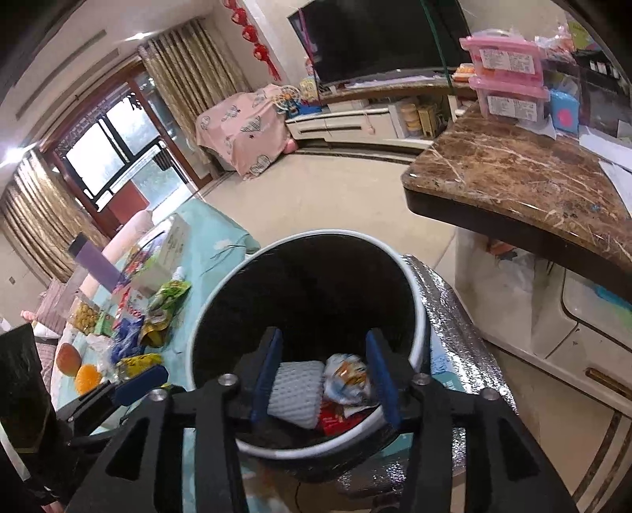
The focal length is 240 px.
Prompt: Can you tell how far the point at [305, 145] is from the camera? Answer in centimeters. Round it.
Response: Somewhere near 208 cm.

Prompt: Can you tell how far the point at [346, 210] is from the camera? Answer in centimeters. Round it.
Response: Somewhere near 122 cm.

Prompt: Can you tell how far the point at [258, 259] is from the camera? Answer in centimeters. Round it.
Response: Somewhere near 25 cm.

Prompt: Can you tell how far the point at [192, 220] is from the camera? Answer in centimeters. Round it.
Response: Somewhere near 50 cm.

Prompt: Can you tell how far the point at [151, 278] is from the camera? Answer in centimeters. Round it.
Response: Somewhere near 36 cm.

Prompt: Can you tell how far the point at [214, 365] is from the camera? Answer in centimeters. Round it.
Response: Somewhere near 19 cm.

